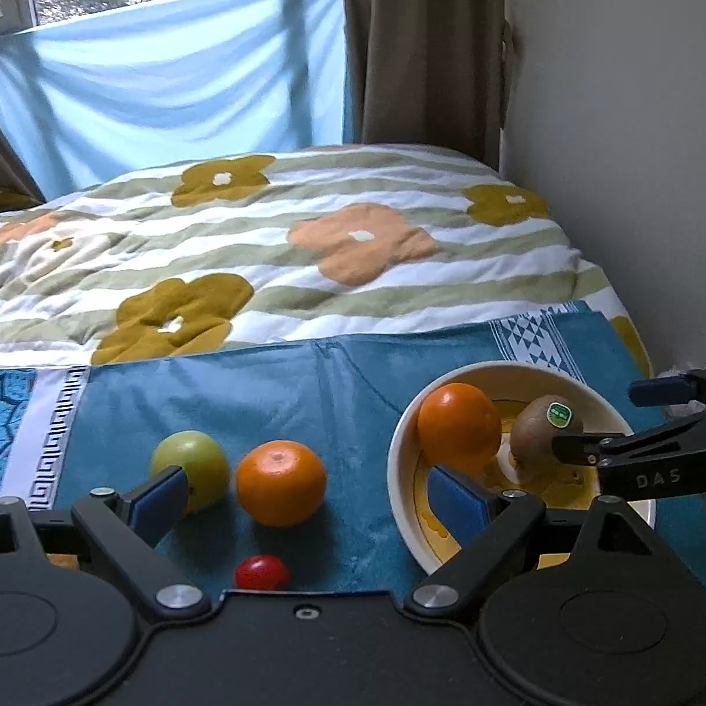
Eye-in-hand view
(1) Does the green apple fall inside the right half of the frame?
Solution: no
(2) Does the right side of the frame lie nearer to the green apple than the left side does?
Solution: no
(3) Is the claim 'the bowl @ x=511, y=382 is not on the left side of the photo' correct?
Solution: yes
